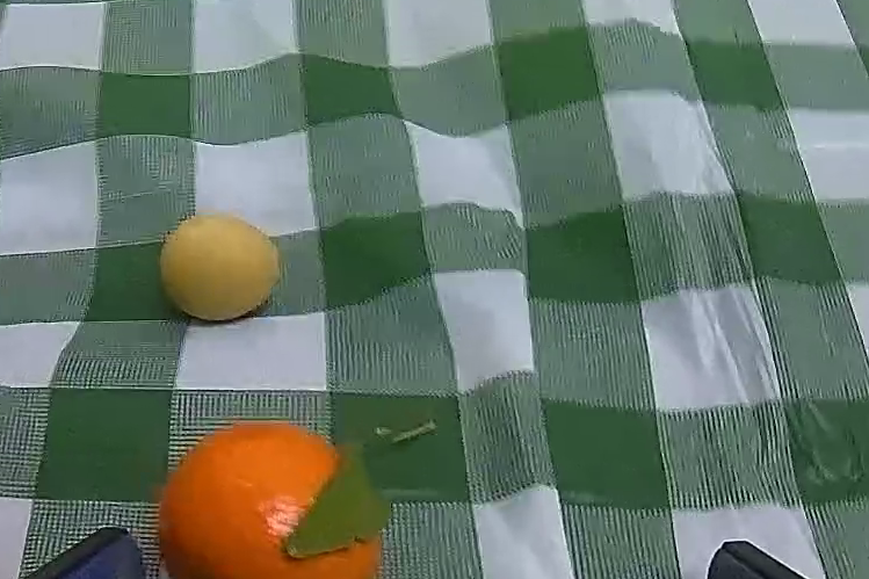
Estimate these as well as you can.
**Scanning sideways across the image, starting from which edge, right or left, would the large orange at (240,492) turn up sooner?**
left

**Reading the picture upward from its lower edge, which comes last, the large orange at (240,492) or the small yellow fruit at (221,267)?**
the small yellow fruit

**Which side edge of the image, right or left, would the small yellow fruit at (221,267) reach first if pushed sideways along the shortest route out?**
left

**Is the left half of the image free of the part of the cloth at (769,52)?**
yes

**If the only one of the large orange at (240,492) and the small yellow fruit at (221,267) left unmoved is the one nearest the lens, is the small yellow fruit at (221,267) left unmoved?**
no

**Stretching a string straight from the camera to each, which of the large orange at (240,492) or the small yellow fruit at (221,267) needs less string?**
the large orange

